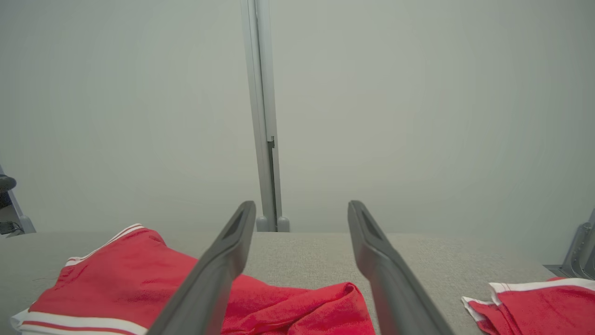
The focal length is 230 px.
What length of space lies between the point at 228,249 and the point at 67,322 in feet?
0.840

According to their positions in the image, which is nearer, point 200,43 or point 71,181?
point 200,43

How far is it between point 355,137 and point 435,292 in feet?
1.534

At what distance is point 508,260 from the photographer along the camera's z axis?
0.339 meters

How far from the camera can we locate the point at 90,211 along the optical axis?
81.9 centimetres

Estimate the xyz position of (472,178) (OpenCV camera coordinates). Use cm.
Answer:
(51.5, -2.1, 66.2)

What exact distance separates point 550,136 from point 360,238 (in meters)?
0.864

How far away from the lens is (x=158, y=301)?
8.97 inches

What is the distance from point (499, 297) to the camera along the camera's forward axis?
0.233 m

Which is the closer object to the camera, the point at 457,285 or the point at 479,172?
the point at 457,285

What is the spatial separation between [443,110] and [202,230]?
828 millimetres

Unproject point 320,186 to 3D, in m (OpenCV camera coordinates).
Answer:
(0.072, 0.002, 0.717)

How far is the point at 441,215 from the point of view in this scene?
71.0 cm

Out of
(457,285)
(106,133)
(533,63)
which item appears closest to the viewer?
(457,285)

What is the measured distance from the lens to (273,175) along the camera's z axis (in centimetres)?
73.5

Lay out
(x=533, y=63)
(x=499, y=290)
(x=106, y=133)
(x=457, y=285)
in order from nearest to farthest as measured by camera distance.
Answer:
(x=499, y=290), (x=457, y=285), (x=533, y=63), (x=106, y=133)

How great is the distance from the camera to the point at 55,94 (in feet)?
2.235

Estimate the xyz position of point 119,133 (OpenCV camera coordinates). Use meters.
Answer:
(-0.553, -0.163, 0.709)

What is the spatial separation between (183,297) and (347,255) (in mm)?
322

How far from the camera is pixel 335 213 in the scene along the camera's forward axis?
29.30 inches

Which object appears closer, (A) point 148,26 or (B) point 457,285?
(B) point 457,285

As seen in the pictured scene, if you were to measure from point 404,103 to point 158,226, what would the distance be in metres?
0.881

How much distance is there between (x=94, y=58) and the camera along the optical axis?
0.639 m
